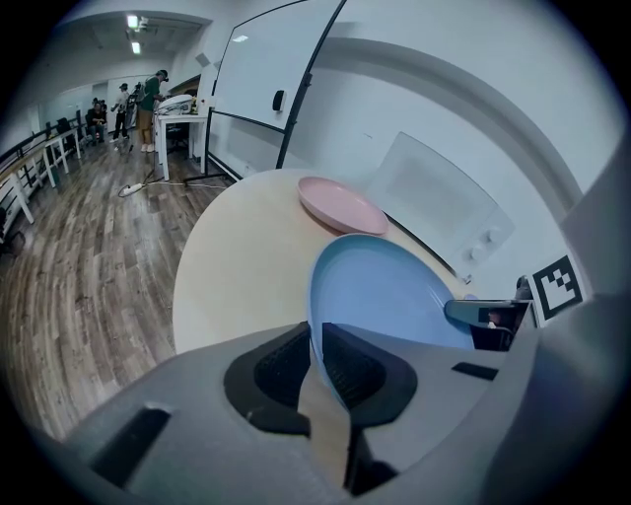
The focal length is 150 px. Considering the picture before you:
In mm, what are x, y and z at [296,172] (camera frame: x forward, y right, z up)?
(473, -64, 265)

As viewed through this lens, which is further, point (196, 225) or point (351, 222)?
point (351, 222)

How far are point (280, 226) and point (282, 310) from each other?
0.14 metres

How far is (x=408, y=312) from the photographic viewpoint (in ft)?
0.56

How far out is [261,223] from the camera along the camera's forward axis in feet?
0.78

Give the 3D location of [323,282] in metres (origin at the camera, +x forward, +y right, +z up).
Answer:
(0.155, 0.009, -0.035)

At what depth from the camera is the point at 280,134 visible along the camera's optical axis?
1.01 metres

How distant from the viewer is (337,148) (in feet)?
2.70

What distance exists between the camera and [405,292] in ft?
0.62

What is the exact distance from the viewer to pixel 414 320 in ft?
0.54

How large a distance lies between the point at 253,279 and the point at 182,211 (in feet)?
5.05

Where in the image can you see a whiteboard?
[266, 89]

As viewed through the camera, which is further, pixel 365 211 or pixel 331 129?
pixel 331 129

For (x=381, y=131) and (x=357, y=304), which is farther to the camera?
(x=381, y=131)

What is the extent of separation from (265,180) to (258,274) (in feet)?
0.93

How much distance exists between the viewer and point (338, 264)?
17.4 centimetres

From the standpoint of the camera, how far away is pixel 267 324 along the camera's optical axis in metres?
0.14

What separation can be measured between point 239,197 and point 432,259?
55.5 cm
